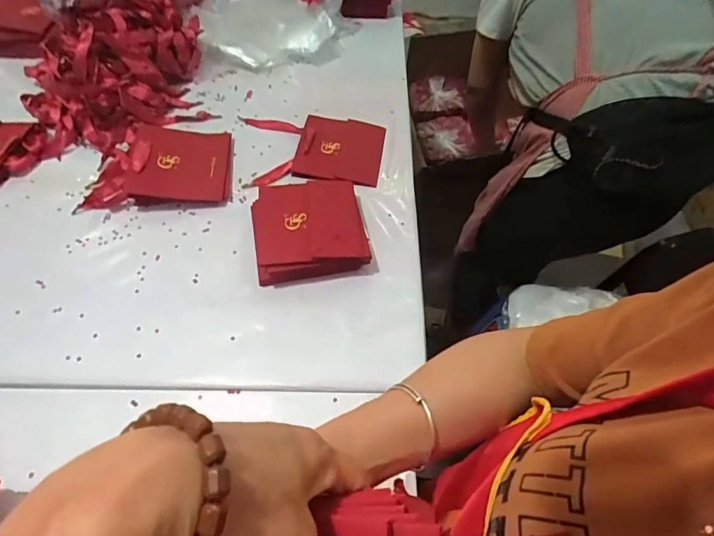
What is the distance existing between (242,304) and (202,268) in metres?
0.08

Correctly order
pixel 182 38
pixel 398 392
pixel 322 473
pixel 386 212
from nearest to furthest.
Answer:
pixel 322 473 → pixel 398 392 → pixel 386 212 → pixel 182 38

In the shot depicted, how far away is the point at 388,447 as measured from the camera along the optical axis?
0.28 metres

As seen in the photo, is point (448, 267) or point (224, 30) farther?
point (448, 267)

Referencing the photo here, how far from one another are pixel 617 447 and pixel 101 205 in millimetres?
714

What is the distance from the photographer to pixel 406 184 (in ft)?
2.23

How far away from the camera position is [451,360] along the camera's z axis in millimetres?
337

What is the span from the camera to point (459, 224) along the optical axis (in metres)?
1.35

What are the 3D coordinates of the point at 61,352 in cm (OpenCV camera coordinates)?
(-37.1, 10.7, 54.0)

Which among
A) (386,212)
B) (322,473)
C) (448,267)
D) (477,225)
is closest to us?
(322,473)

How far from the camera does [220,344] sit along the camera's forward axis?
0.55 metres

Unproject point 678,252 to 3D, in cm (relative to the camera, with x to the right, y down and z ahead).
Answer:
(93.2, -4.5, 124.6)

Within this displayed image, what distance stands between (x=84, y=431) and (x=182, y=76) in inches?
25.21

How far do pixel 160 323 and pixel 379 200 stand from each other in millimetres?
362

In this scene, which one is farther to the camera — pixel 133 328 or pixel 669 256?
pixel 669 256

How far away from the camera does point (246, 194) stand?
0.68m

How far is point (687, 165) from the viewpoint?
2.190 ft

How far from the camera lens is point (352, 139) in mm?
754

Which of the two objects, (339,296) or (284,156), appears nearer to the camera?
(339,296)

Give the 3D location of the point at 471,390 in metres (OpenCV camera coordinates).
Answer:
(0.083, 0.089, 0.312)

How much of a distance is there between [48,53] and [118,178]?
306 mm

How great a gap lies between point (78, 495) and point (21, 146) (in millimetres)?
810

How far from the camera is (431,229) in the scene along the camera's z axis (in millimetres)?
1390
